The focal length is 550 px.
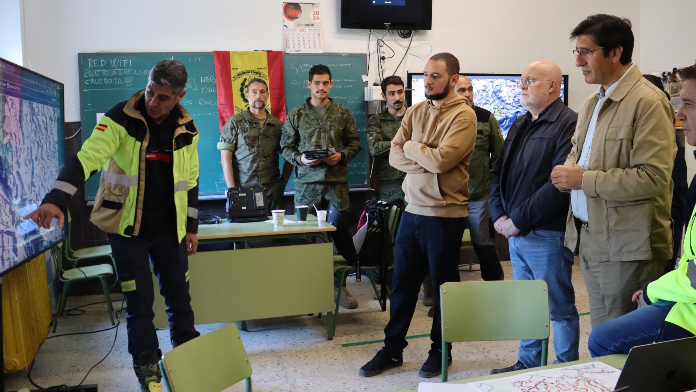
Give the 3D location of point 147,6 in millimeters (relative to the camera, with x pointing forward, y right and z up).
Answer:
(4993, -1823, 1720)

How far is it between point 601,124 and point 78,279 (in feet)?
11.5

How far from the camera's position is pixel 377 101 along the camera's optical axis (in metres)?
5.52

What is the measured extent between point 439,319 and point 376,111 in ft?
9.90

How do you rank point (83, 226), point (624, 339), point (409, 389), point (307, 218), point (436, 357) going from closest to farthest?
point (409, 389), point (624, 339), point (436, 357), point (307, 218), point (83, 226)

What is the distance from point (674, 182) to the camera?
9.40 ft

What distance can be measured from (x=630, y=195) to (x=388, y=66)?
12.6ft

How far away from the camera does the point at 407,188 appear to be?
3036 mm

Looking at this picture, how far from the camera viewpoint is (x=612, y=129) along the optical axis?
217 centimetres

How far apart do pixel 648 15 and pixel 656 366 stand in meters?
6.31

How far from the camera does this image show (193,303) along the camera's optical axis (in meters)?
3.45

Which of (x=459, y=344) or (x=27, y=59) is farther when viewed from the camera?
(x=27, y=59)

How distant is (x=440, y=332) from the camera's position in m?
3.03

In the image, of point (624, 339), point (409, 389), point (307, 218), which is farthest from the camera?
point (307, 218)

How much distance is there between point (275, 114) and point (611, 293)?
380cm

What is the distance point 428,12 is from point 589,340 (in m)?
4.48

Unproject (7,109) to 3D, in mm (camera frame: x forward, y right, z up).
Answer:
(2431, -1505, 382)

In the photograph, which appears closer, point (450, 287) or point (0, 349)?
point (450, 287)

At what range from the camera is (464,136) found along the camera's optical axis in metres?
2.82

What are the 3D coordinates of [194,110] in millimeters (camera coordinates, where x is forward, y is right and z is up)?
(5136, -1434, 799)

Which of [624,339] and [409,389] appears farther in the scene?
[624,339]

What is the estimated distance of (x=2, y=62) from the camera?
238cm

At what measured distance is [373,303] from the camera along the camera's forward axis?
4599 mm
